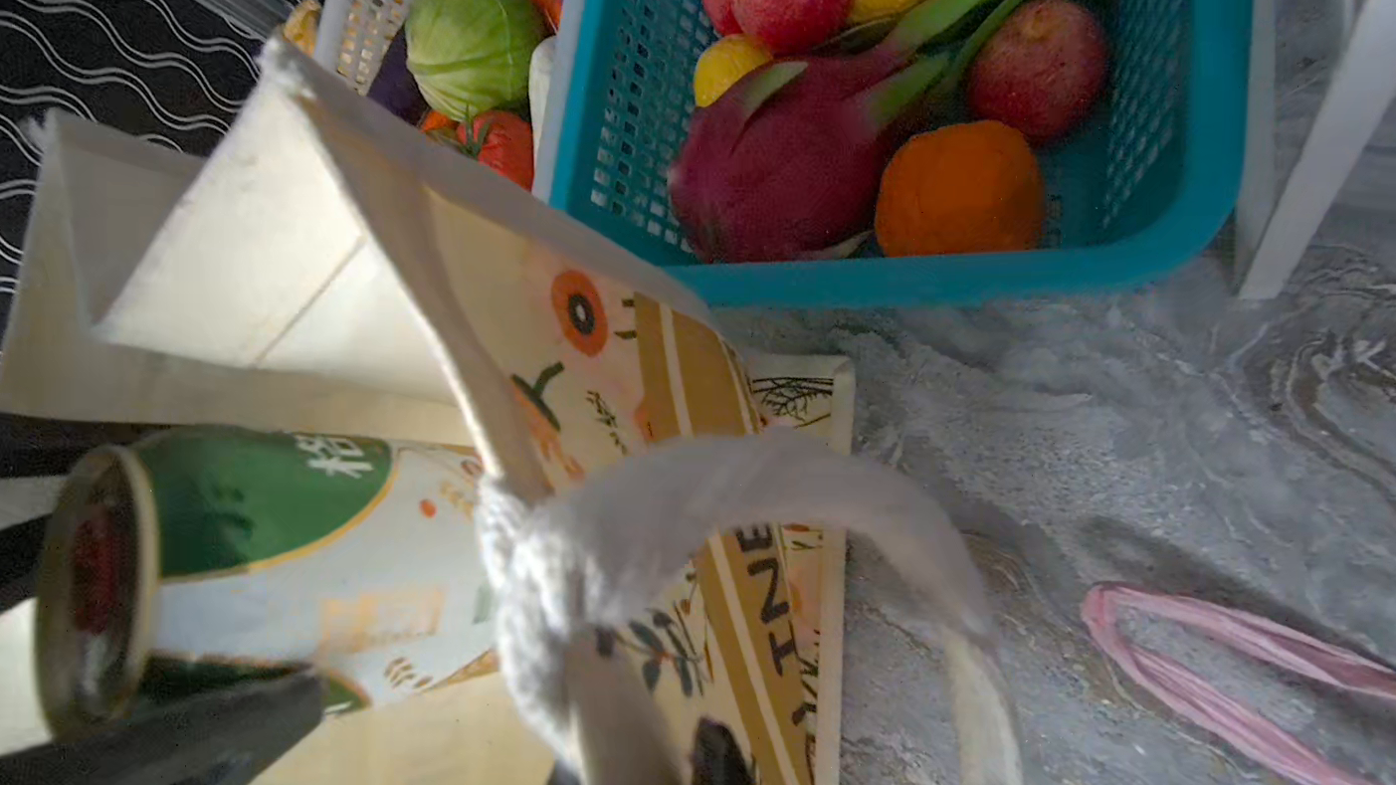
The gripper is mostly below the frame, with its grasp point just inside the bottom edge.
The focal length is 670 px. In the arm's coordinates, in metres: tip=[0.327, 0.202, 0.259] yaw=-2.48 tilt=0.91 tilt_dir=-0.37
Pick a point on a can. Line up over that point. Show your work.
Can: at (239, 552)
Spot straight below the gripper: (784, 706)
Offset right in the image: about -0.078 m
Offset up in the image: about 0.029 m
Image right, in the arm's axes = (cos(yaw), sin(yaw)) = (cos(-2.48), sin(-2.48)) = (-0.789, -0.614)
Image up, in the arm's axes = (-sin(yaw), cos(yaw)) = (0.614, -0.789)
Move = offset right * image right + offset up * image up = -0.078 * (-0.789, -0.614) + 0.029 * (0.614, -0.789) = (0.079, 0.025) m
Target = tip + move = (0.327, 0.202) + (0.079, 0.025) = (0.406, 0.227) m
Distance to move = sqrt(0.079^2 + 0.025^2) = 0.083 m
Lined up already (within 0.02 m)? 0.083 >= 0.02, so no
